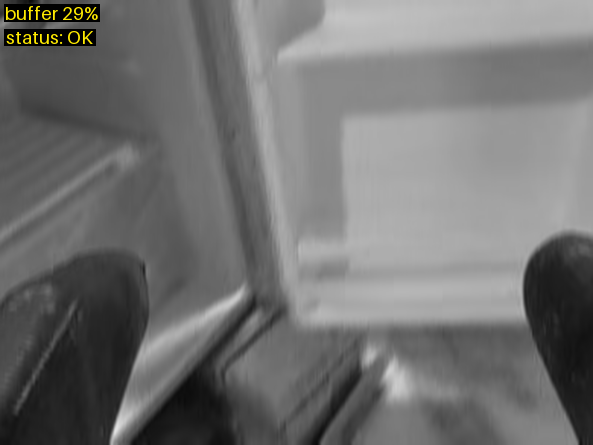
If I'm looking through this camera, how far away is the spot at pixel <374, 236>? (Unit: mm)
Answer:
around 794 millimetres
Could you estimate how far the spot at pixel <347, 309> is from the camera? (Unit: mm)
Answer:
around 756 millimetres
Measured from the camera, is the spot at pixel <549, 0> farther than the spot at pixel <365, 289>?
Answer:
no
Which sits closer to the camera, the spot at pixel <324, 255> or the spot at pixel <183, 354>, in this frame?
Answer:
the spot at pixel <324, 255>
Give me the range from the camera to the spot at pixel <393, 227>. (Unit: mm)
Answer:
around 779 millimetres
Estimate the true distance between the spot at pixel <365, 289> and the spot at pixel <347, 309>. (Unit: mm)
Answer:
around 35 millimetres
